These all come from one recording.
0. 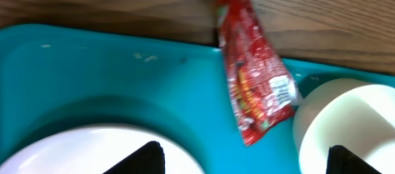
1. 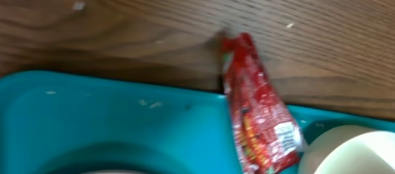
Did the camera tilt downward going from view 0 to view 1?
no

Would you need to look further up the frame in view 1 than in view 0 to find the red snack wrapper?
no

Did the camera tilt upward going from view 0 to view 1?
yes

